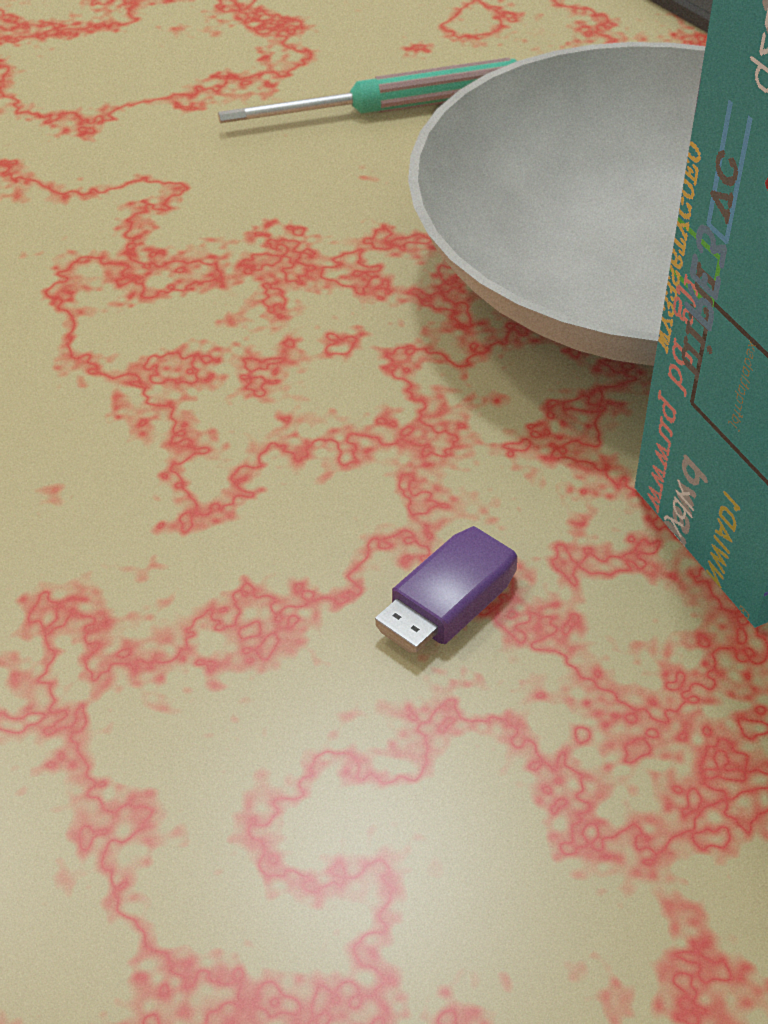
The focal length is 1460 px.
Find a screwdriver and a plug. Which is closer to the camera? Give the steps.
Screwdriver: pixel (384, 92), depth ≈ 54.4 cm
Plug: pixel (447, 590), depth ≈ 37.8 cm
Comparison: 37.8 < 54.4
Closer: plug
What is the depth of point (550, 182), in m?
0.51
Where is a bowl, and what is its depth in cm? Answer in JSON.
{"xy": [565, 189], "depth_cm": 50.6}
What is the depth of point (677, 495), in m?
0.39
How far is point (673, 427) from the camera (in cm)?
38.3
